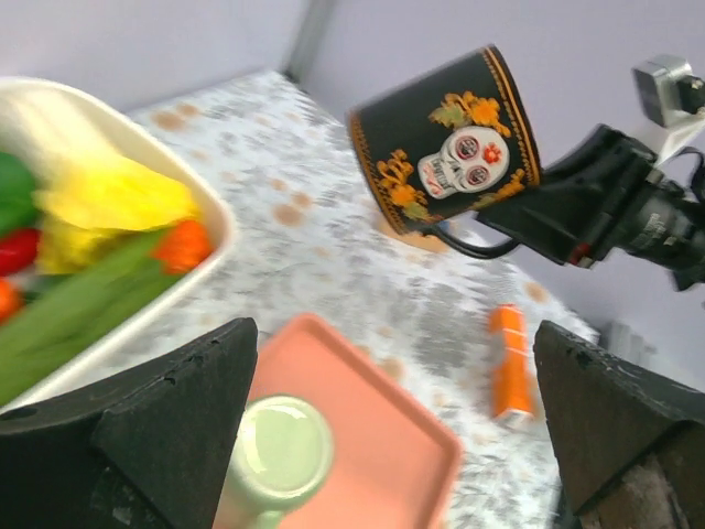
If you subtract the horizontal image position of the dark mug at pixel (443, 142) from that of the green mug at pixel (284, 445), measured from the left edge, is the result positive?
No
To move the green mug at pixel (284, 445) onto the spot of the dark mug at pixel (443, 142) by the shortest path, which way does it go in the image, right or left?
Right
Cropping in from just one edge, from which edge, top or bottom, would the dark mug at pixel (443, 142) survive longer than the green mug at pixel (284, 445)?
Bottom
